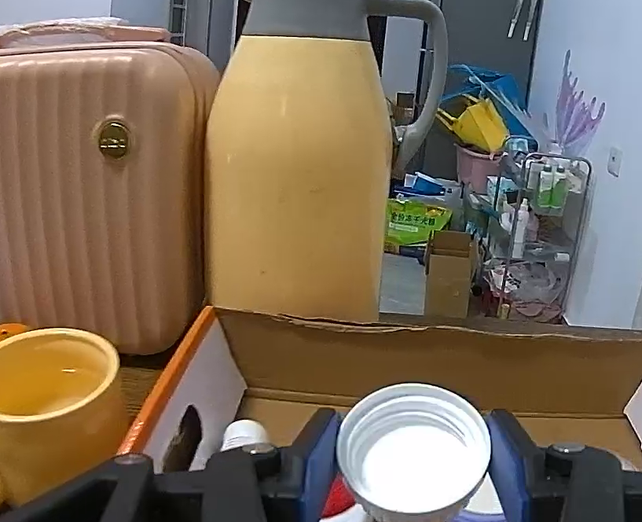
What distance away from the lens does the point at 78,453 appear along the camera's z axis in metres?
0.277

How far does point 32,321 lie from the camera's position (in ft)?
1.401

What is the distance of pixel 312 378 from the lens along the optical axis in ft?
1.326

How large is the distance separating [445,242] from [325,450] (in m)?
2.129

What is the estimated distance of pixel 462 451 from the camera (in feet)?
0.447

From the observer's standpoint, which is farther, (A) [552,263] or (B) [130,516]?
(A) [552,263]

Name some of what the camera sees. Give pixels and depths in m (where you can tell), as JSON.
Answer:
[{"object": "open cardboard box", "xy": [457, 345], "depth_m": 0.385}, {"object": "yellow thermos jug", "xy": [301, 147], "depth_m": 0.376}, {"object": "yellow mug", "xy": [26, 416]}, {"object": "white screw cap", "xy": [413, 453], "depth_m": 0.138}]

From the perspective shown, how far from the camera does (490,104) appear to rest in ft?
8.022

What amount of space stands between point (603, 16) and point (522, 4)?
891 millimetres

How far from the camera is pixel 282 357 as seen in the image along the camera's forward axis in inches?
15.74

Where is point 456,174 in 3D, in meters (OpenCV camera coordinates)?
(0.665, -0.433, 2.835)

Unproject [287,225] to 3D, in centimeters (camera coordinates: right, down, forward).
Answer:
(-2.3, -2.4, 39.3)

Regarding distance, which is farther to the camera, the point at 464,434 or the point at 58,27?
the point at 58,27

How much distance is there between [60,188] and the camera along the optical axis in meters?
0.386

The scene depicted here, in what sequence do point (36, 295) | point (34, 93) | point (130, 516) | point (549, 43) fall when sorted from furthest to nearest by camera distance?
1. point (549, 43)
2. point (36, 295)
3. point (34, 93)
4. point (130, 516)

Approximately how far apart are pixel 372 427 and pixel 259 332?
0.257m

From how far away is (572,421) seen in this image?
15.29 inches

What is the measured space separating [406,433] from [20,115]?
1.169 feet
